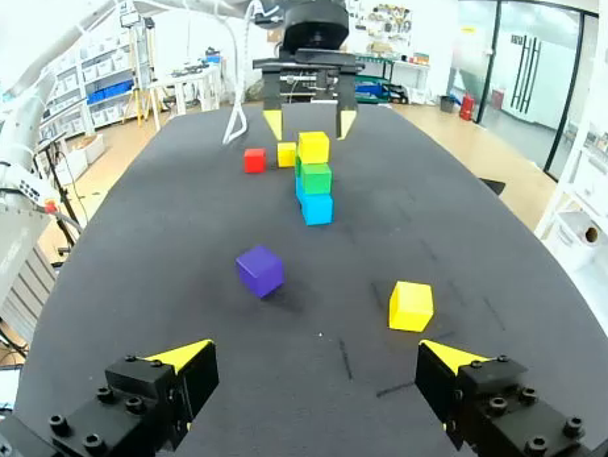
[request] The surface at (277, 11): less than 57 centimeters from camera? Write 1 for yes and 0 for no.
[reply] 1
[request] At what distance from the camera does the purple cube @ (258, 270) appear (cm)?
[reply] 22.8 centimeters.
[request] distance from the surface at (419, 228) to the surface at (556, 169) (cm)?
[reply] 346.7 centimeters.
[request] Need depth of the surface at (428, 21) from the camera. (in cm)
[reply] 327.0 centimeters.
